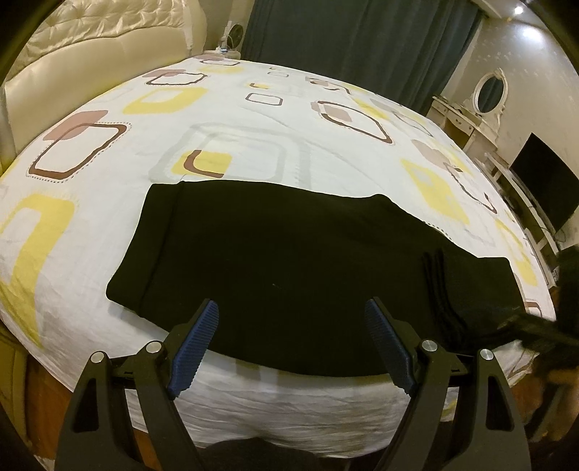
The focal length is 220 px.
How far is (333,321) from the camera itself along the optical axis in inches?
7.14

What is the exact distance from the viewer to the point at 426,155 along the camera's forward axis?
0.622 meters

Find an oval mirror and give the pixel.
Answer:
(488, 90)

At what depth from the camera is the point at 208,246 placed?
7.70 inches

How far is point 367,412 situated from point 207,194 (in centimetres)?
28.7

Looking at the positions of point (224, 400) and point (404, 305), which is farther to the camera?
point (404, 305)

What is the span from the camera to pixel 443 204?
42.7cm

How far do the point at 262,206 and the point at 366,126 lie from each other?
1.849ft

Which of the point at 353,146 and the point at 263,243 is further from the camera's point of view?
the point at 353,146

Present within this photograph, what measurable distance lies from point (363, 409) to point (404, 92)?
3419mm

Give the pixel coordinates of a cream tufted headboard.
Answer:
(90, 47)

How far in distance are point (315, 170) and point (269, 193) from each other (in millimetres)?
142

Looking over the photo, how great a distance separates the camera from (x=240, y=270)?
190 millimetres

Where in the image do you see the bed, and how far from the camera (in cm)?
[253,137], 38.8 cm

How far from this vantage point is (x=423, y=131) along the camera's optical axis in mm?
892

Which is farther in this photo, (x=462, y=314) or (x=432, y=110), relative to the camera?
(x=432, y=110)

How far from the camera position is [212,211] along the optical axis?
8.56 inches

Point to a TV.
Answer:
(542, 188)

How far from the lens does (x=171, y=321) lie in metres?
0.146

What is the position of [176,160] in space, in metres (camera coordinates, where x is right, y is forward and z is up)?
(-0.182, 0.301, 0.130)

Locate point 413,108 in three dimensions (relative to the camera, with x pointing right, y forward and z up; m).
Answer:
(1.752, 2.422, 1.936)
